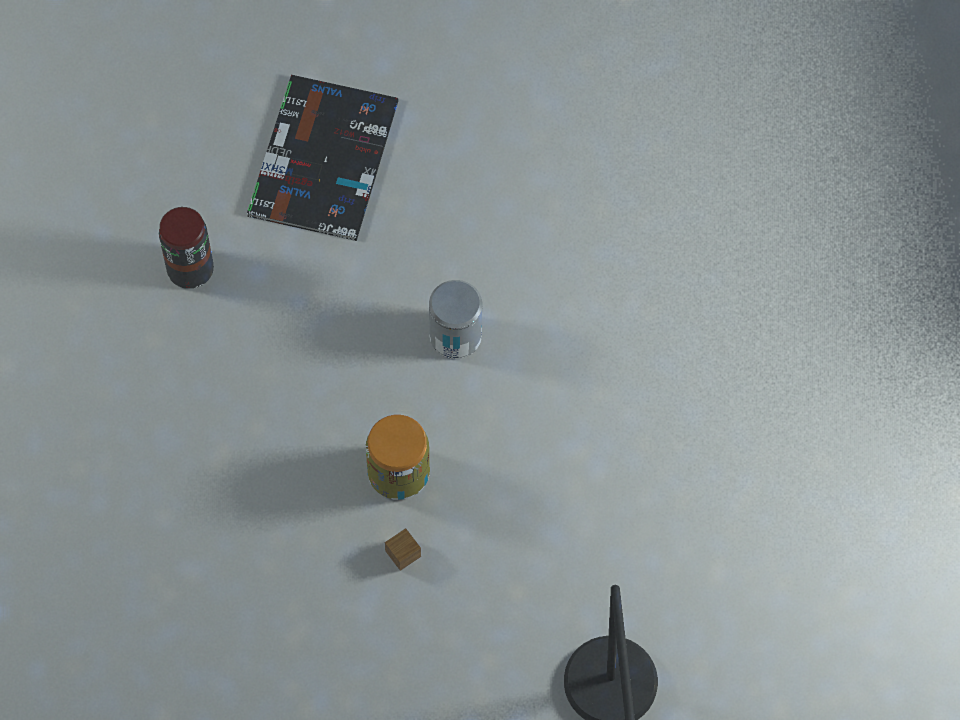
How far from the camera would you say the spot at pixel <772, 478> is? Reply in plain English. The camera is separated from the spot at pixel <772, 478> by 3.61 m.
How far does the can near <455, 319> sit from the cube near <403, 549>? Reply in plain English. The 3D distance between the cube near <403, 549> and the can near <455, 319> comes to 0.33 m.
How far is the spot at pixel <590, 682> from me, looking through this camera? Reply in plain English. Along the camera's viewing axis, the spot at pixel <590, 682> is 3.47 m out.
How far away from the viewer does the cube near <403, 549> sit? Reply in plain English. By my estimate, the cube near <403, 549> is 3.52 m from the camera.
Check: the jar near <186, 247> nearer than 8 m to camera? yes
Report the depth value at the can near <455, 319>. Reply in plain English. The can near <455, 319> lies at roughly 3.59 m from the camera.
What's the 3D distance the jar near <186, 247> to the spot at pixel <590, 682>? Reply in plain English. The real-world distance between the jar near <186, 247> and the spot at pixel <590, 682> is approximately 0.82 m.
Could you tell me how far apart the spot at pixel <333, 210> and the spot at pixel <350, 117> really are? Reply in plain English. Measured point to point, the spot at pixel <333, 210> and the spot at pixel <350, 117> are 0.16 m apart.
